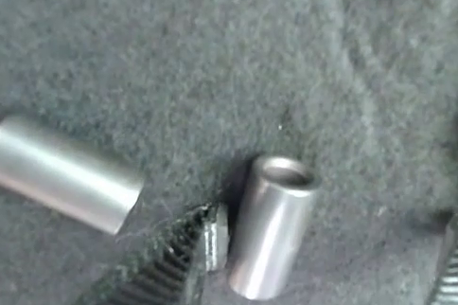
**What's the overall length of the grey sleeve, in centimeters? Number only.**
4.2

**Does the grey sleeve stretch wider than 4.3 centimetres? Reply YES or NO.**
NO

